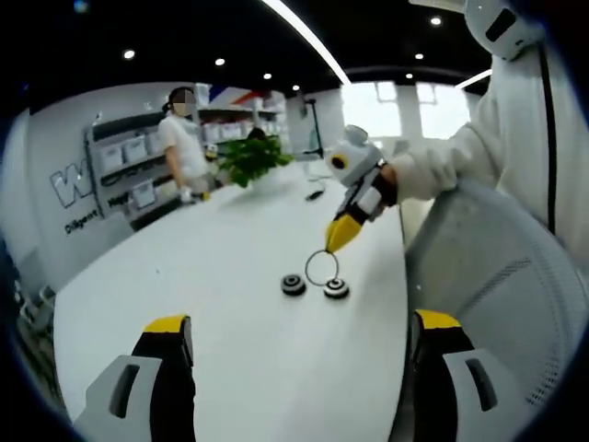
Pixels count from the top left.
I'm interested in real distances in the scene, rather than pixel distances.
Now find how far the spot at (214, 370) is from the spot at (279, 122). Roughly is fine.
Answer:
4.8 m.
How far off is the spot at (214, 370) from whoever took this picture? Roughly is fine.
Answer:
0.2 m.
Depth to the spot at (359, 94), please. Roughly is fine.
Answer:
4.3 m.
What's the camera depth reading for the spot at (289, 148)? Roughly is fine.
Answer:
4.8 m.
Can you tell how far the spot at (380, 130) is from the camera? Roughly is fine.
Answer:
4.5 m.
